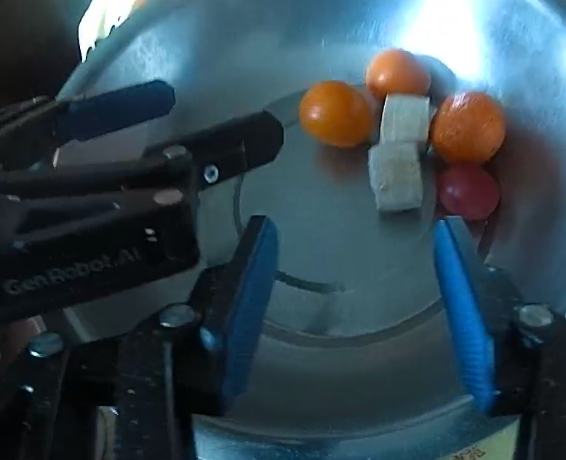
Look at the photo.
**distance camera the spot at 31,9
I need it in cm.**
Around 90.8 cm

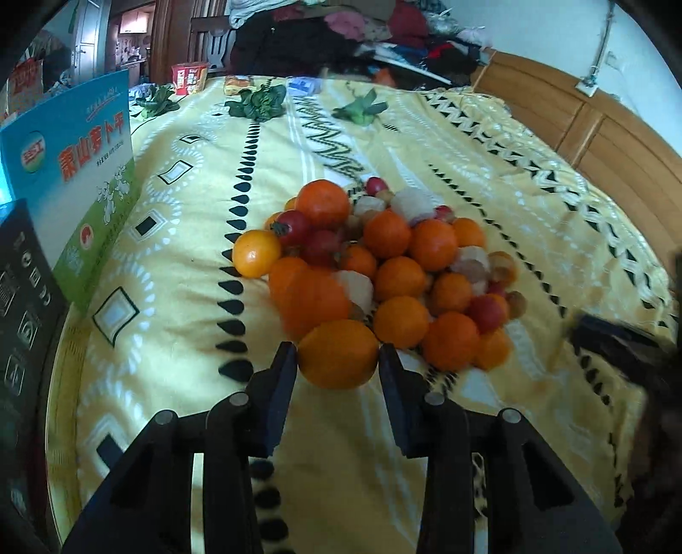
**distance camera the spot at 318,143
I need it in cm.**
Around 38.6 cm

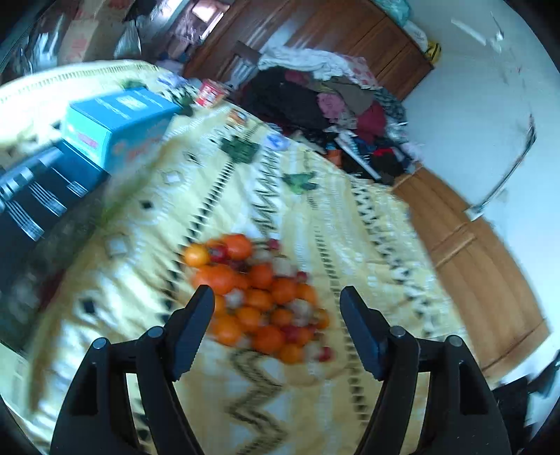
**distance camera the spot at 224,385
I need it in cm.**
Around 19.2 cm

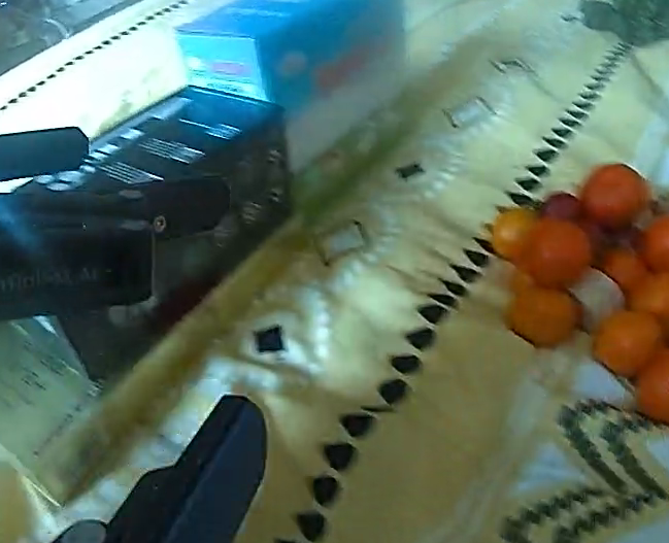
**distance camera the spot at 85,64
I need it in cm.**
Around 85.5 cm

